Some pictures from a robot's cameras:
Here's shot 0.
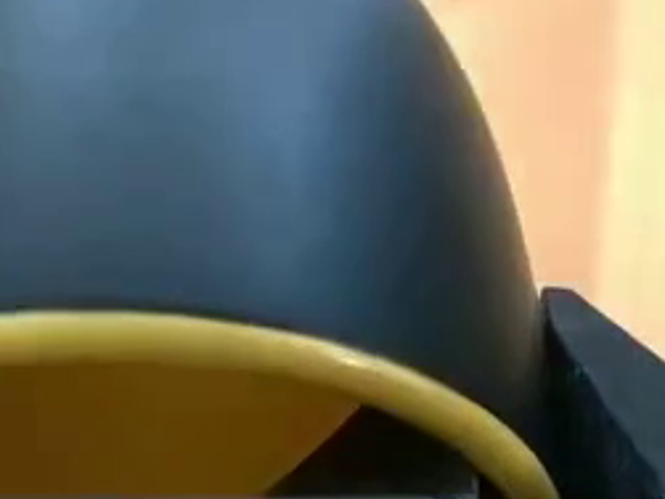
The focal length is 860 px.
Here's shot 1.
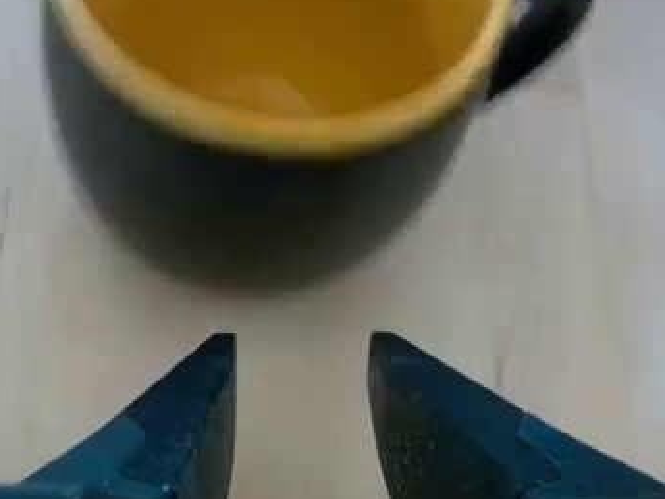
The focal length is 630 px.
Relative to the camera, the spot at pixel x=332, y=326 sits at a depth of 0.206 meters.
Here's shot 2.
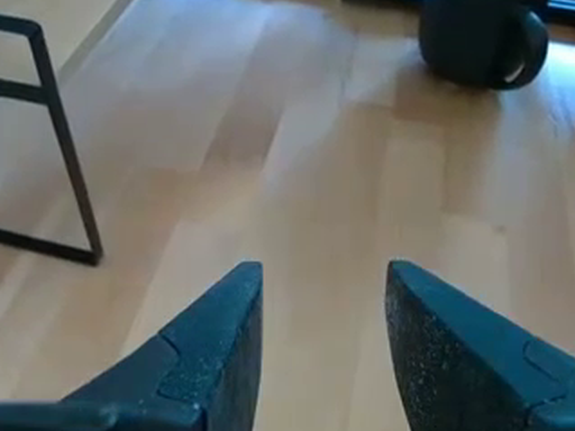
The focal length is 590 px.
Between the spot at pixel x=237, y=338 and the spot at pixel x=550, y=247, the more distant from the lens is the spot at pixel x=550, y=247.
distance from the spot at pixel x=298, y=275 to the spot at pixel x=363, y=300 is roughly 0.047 meters
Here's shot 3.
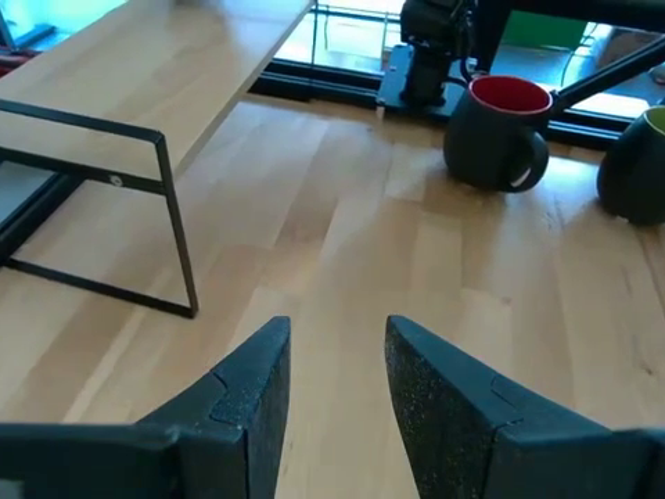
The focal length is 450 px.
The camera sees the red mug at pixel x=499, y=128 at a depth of 0.484 meters.
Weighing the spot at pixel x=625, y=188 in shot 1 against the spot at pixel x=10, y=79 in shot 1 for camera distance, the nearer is the spot at pixel x=10, y=79 in shot 1.
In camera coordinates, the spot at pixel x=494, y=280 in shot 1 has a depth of 0.225 meters.
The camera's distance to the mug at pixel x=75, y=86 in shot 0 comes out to 0.071 meters.
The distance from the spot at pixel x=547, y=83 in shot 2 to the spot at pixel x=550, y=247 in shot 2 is 0.208 meters.
